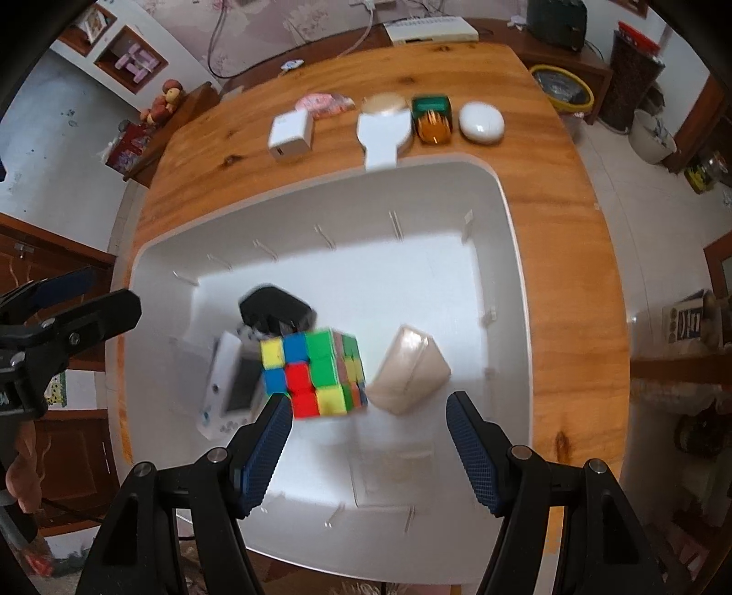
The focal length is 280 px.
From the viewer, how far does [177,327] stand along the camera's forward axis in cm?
24.9

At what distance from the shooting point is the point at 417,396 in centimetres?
18.2

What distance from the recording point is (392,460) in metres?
0.199

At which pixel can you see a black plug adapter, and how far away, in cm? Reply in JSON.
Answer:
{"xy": [277, 311], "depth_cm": 20.7}

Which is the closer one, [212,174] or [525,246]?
[525,246]

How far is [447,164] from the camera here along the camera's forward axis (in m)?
0.138

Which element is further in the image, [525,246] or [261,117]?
[261,117]

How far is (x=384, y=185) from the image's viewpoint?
15.9cm

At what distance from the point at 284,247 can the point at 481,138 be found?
0.210 meters

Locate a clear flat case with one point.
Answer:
[394, 467]

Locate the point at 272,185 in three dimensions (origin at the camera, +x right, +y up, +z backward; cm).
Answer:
(-10.8, 15.1, -27.1)

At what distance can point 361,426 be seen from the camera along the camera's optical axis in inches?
8.24

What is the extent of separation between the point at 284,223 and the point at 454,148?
17.5cm

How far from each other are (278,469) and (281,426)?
0.531ft

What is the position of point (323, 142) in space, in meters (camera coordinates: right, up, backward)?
(-0.052, 0.201, -0.264)

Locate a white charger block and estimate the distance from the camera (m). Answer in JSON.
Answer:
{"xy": [291, 134], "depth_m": 0.244}

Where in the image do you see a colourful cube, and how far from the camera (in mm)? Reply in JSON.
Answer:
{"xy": [316, 371], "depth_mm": 169}

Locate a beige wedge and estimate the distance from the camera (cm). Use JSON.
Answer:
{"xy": [410, 371], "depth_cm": 18.3}

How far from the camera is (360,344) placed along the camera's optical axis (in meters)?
0.219

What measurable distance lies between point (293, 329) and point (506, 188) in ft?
0.711

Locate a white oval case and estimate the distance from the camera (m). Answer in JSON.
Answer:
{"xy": [481, 123], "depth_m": 0.200}

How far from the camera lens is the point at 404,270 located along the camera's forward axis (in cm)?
21.8

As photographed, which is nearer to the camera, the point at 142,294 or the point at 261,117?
the point at 142,294
